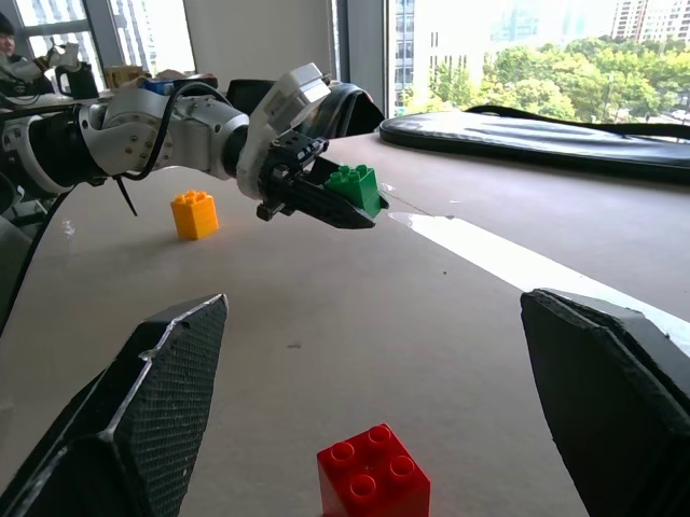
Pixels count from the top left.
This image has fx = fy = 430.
Input: Which of the yellow-orange cube at column 195, row 207 or the red cube at column 370, row 476 could a straight wire from the camera reach only using the longer length?
A. the red cube B. the yellow-orange cube
Output: B
Input: If the two objects switched spots, which would shift left in the camera's view, the yellow-orange cube at column 195, row 207 or the red cube at column 370, row 476?
A. the red cube B. the yellow-orange cube
Output: A
Input: Suppose a pointer is wrongly resting on the yellow-orange cube at column 195, row 207 instead of the red cube at column 370, row 476. To fix it, should it slide left or right in the picture?
A. left B. right
Output: B
Input: Which is nearer to bumping into the bottom border of the picture: the yellow-orange cube at column 195, row 207 or the red cube at column 370, row 476?
A. the red cube B. the yellow-orange cube
Output: A
Input: Taking image rows numbered from the bottom, is the row of the yellow-orange cube at column 195, row 207 minus the row of the red cube at column 370, row 476 negative or positive?
A. positive B. negative
Output: A
